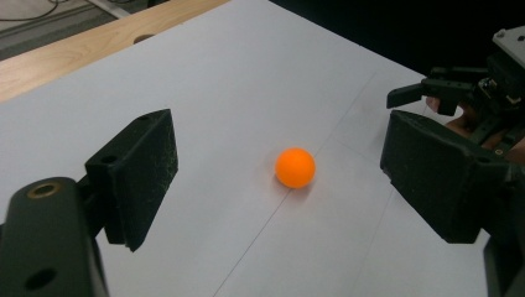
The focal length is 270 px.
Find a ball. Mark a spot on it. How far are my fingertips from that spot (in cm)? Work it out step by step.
Where the fingertips would meet: at (274, 137), depth ≈ 10.8 cm
Ball: at (295, 167), depth ≈ 25.4 cm
Forward = object depth - fingertip depth = 25.4 - 10.8 = 14.6 cm
Right of the fingertips ≈ 2.6 cm
Down from the fingertips ≈ 2.3 cm
Straight-line distance = √(forward² + right² + down²) = √(14.6² + 2.6² + 2.3²) = 15.0 cm
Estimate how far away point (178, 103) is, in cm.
32.7
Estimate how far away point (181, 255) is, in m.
0.22
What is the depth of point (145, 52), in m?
0.38
